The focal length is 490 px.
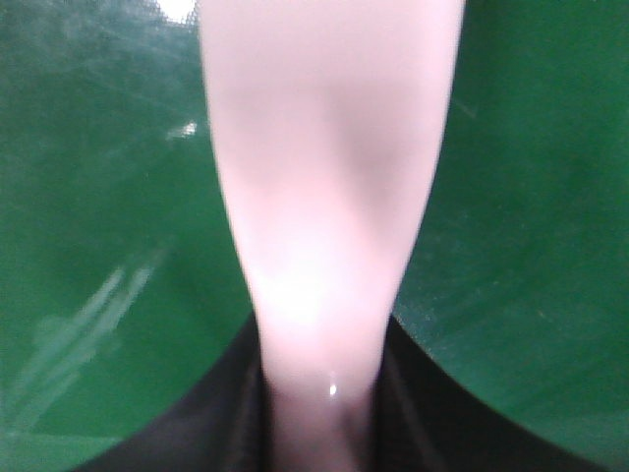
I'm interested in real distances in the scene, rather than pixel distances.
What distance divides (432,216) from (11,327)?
0.156 meters

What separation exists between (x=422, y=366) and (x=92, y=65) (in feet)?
0.397

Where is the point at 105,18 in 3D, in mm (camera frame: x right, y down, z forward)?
(-58, -56, 135)

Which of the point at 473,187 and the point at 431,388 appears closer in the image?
the point at 431,388

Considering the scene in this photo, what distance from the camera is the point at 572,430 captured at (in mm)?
203

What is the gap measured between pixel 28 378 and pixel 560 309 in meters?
0.201

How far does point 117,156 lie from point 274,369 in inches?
3.58

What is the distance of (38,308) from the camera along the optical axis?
173 millimetres

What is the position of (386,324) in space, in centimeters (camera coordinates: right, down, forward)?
(1.5, 2.2, 10.3)

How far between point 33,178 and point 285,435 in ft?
0.377

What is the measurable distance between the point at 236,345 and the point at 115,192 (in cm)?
8.2

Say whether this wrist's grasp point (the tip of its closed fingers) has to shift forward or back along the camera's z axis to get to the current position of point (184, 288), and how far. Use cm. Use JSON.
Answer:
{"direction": "forward", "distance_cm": 5.1}

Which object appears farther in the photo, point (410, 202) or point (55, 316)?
point (55, 316)

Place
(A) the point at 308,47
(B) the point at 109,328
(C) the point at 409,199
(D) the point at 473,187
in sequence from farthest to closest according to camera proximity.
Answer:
(B) the point at 109,328
(D) the point at 473,187
(C) the point at 409,199
(A) the point at 308,47

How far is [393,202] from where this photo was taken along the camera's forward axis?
0.313 ft

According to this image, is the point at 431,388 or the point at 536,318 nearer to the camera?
the point at 431,388

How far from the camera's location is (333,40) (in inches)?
3.15

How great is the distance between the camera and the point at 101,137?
0.488ft

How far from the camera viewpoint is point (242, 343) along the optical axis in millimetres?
101

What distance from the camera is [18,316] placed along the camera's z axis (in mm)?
175

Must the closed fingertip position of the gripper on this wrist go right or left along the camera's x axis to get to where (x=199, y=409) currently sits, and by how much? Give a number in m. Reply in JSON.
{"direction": "left", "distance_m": 0.018}

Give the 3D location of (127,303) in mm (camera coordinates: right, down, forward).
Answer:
(-67, 30, 173)

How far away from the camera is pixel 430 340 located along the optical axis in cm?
18.2

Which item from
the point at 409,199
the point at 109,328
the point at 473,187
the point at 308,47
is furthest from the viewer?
the point at 109,328

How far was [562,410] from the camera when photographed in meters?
0.198

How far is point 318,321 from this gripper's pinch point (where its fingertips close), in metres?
0.031

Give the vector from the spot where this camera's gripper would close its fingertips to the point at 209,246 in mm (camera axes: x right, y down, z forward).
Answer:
(-36, -21, 44)
